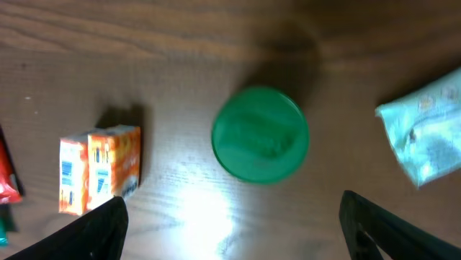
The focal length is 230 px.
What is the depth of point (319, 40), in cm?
21.6
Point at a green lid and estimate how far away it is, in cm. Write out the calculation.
Position in the image: (260, 134)
Opposite edges: (218, 114), (304, 157)
Size in pixels = sqrt((304 - 218)^2 + (157 - 114)^2) = 96 px
True size ≈ 6.4 cm
Distance from the camera = focal length * true size / size in pixels = 230 * 6.4 / 96 = 15.3 cm
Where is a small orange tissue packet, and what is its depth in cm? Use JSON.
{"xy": [114, 144], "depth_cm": 20.6}
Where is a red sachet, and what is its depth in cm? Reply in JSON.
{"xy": [10, 196], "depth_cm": 27.8}
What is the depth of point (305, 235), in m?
0.255
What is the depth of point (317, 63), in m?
0.220
